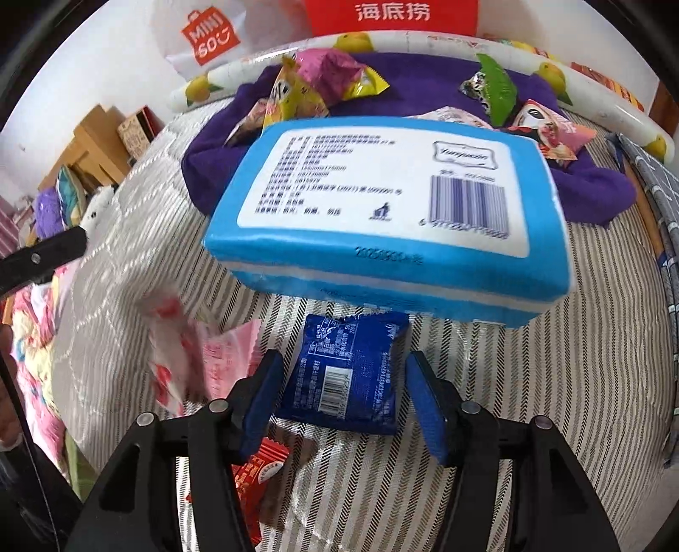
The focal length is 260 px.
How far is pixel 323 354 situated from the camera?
0.375 ft

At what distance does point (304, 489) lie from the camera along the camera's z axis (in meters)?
0.104

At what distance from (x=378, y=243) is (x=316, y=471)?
11.2 cm

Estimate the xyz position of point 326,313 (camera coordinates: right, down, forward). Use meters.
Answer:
(-0.009, 0.013, 0.140)

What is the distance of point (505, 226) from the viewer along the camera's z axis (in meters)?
0.078

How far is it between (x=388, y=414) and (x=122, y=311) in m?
0.229

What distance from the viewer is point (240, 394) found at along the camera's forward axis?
0.267 feet

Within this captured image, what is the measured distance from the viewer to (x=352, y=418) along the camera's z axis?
4.00 inches

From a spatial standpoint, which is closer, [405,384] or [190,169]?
[405,384]

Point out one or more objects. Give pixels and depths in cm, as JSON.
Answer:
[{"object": "blue packet", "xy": [346, 376], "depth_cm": 10.8}, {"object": "pink-and-white wrapper", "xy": [187, 361], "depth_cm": 13.6}, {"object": "red packet", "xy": [259, 471], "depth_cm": 9.3}, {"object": "tissue pack", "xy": [382, 212], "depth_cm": 8.8}]

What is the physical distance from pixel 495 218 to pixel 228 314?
5.90 inches

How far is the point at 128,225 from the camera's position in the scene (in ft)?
0.723

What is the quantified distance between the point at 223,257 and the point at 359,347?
0.245ft

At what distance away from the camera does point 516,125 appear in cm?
12.2

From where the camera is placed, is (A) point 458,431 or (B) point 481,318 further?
(B) point 481,318

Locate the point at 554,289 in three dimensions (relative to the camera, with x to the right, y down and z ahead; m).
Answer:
(0.075, 0.000, 0.072)

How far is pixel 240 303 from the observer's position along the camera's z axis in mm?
152

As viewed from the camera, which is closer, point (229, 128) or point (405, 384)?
point (405, 384)
